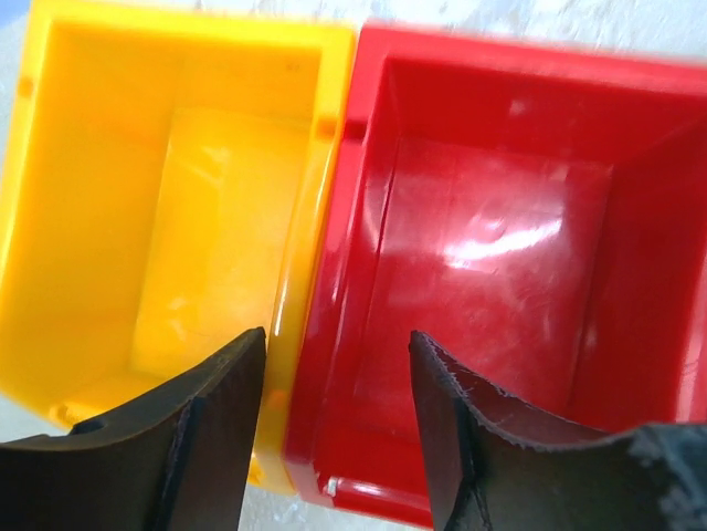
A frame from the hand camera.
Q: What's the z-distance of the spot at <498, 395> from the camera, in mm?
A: 89 millimetres
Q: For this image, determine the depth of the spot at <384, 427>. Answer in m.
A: 0.202 metres
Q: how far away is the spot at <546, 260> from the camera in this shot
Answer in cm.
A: 19.4 centimetres
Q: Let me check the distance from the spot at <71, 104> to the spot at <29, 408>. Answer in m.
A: 0.118 metres
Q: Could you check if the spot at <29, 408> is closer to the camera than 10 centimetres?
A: No
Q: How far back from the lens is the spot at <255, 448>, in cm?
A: 13.6 centimetres
